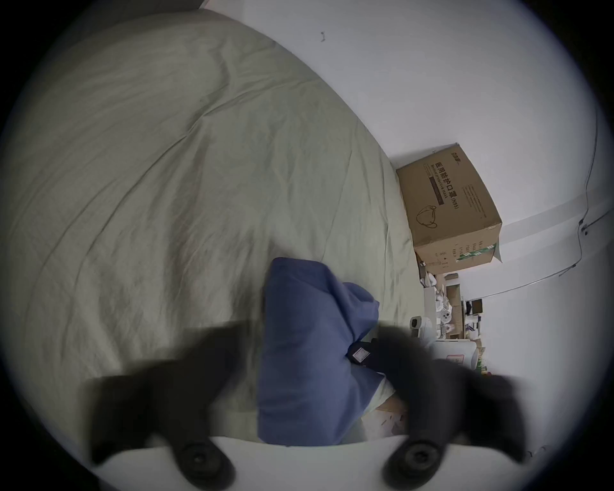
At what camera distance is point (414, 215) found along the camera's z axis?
88.8cm

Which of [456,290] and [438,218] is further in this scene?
[456,290]

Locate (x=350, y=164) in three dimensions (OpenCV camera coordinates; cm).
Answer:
(11.7, -22.4, 45.4)

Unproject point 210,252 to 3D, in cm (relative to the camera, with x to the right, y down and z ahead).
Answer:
(-9.2, 0.6, 15.8)

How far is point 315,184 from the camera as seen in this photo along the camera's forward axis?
1.000ft

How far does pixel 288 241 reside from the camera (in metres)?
0.231

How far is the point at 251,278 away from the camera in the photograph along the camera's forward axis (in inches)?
7.16

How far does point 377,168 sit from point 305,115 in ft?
1.379

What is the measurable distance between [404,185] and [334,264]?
39.61 inches

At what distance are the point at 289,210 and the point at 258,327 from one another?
154 mm

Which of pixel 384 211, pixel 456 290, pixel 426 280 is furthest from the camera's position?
pixel 456 290

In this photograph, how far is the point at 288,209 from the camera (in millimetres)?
244

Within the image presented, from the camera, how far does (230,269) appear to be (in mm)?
168

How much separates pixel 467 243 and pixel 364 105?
89.1 centimetres

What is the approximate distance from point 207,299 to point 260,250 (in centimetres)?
7.9

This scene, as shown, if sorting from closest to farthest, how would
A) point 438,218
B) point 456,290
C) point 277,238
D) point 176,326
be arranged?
1. point 176,326
2. point 277,238
3. point 438,218
4. point 456,290

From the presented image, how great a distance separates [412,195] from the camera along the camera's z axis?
0.941 m

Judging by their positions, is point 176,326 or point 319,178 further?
point 319,178

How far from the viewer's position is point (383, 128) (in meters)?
0.841

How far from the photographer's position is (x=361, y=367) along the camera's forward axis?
211mm

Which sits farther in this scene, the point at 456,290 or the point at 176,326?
the point at 456,290

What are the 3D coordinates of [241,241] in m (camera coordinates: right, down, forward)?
(-0.070, -0.006, 0.184)

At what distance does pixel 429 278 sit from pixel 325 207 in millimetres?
1156
